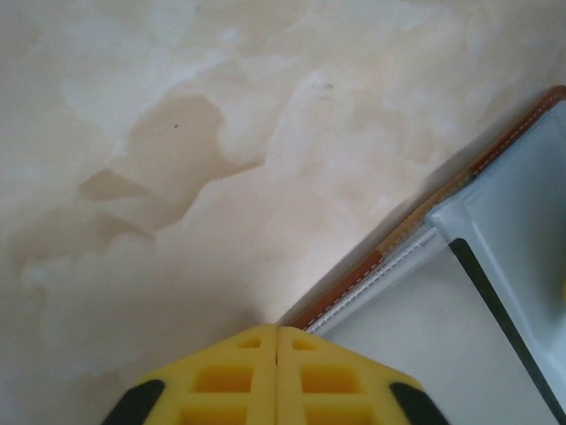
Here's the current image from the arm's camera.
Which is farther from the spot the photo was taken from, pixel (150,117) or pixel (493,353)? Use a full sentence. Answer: Of pixel (150,117) and pixel (493,353), the one farther from the camera is pixel (493,353).
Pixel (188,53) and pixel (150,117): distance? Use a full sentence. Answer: The vector from pixel (188,53) to pixel (150,117) has a length of 20 mm.
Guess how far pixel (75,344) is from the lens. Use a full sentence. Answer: The estimated depth of pixel (75,344) from the camera is 82 mm.
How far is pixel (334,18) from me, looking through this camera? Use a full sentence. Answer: The camera is separated from pixel (334,18) by 108 mm.
